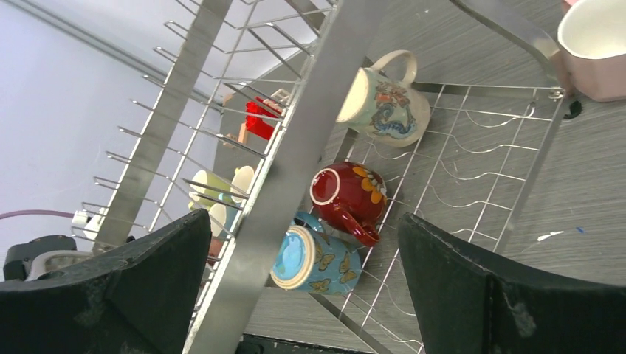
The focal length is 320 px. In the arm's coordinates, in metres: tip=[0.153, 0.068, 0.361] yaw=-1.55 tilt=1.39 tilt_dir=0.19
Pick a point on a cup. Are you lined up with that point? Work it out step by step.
Cup: at (316, 268)
Going straight down, the gripper lands at: (505, 288)
Error right in the picture ≈ -0.173 m
Error up in the picture ≈ 0.028 m
Picture right, in the arm's axes = (cos(yaw), sin(yaw)) = (cos(-1.55), sin(-1.55)) = (0.021, -1.000)
Picture up, in the arm's axes = (-sin(yaw), cos(yaw)) = (1.000, 0.021)
Move = error right × picture right + error up × picture up = -0.173 × (0.021, -1.000) + 0.028 × (1.000, 0.021) = (0.024, 0.174) m
New position = tip + move = (0.153, 0.068) + (0.024, 0.174) = (0.177, 0.242) m
Length of the move = √(0.024² + 0.174²) = 0.176 m
Lined up (within 0.02 m)? 0.176 ≥ 0.02, so no
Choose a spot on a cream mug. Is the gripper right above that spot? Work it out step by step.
Cream mug: at (385, 110)
Going straight down, the gripper lands at: (505, 288)
Error right in the picture ≈ -0.052 m
Error up in the picture ≈ 0.211 m
Picture right, in the arm's axes = (cos(yaw), sin(yaw)) = (cos(-1.55), sin(-1.55)) = (0.021, -1.000)
Picture up, in the arm's axes = (-sin(yaw), cos(yaw)) = (1.000, 0.021)
Move = error right × picture right + error up × picture up = -0.052 × (0.021, -1.000) + 0.211 × (1.000, 0.021) = (0.210, 0.056) m
New position = tip + move = (0.153, 0.068) + (0.210, 0.056) = (0.363, 0.124) m
Length of the move = √(0.210² + 0.056²) = 0.217 m
Lined up (within 0.02 m)? 0.217 ≥ 0.02, so no
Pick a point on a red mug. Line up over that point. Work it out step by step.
Red mug: at (346, 192)
Going straight down, the gripper lands at: (505, 288)
Error right in the picture ≈ -0.139 m
Error up in the picture ≈ 0.132 m
Picture right, in the arm's axes = (cos(yaw), sin(yaw)) = (cos(-1.55), sin(-1.55)) = (0.021, -1.000)
Picture up, in the arm's axes = (-sin(yaw), cos(yaw)) = (1.000, 0.021)
Move = error right × picture right + error up × picture up = -0.139 × (0.021, -1.000) + 0.132 × (1.000, 0.021) = (0.129, 0.142) m
New position = tip + move = (0.153, 0.068) + (0.129, 0.142) = (0.282, 0.210) m
Length of the move = √(0.129² + 0.142²) = 0.192 m
Lined up to begin with (within 0.02 m)? 0.192 ≥ 0.02, so no
